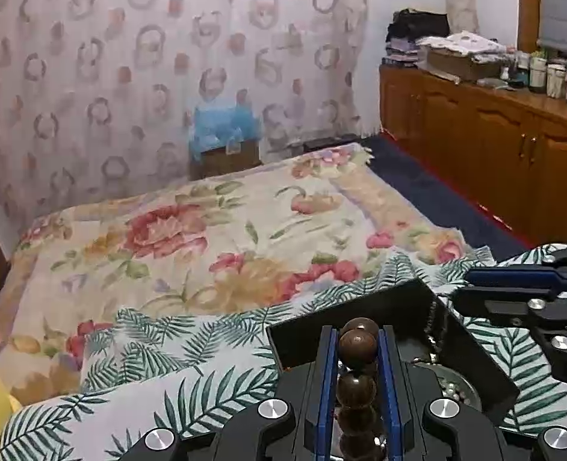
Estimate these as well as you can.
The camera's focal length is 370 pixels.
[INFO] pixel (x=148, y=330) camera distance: 69.8 centimetres
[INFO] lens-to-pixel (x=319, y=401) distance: 8.2 centimetres
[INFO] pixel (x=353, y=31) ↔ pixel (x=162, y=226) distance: 155.8 centimetres
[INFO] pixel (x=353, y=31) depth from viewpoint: 188.9 centimetres
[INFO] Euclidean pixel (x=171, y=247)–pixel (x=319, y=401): 98.3 centimetres
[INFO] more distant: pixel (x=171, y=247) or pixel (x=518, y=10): Pixel (x=518, y=10)
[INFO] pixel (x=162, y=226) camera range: 111.4 centimetres
